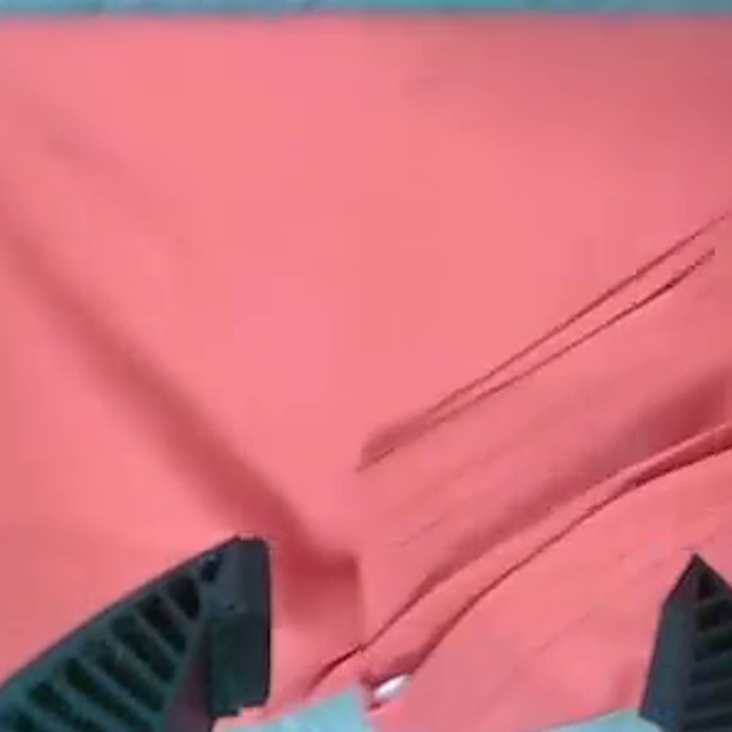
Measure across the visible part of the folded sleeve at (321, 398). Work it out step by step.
True span ≈ 13.9 cm
Edge pixels: (321, 15), (321, 696)
Span in pixels = 696 − 15 = 681 px
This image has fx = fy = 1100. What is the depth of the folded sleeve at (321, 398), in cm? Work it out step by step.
Distance = focal length × true span / span in pixels = 1100 × 13.9 / 681 = 22.5 cm
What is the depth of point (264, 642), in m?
0.124
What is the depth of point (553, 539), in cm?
21.3
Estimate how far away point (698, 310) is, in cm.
21.0
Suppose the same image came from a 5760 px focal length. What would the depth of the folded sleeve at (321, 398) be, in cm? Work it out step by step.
Distance = focal length × true span / span in pixels = 5760 × 13.9 / 681 = 117.6 cm
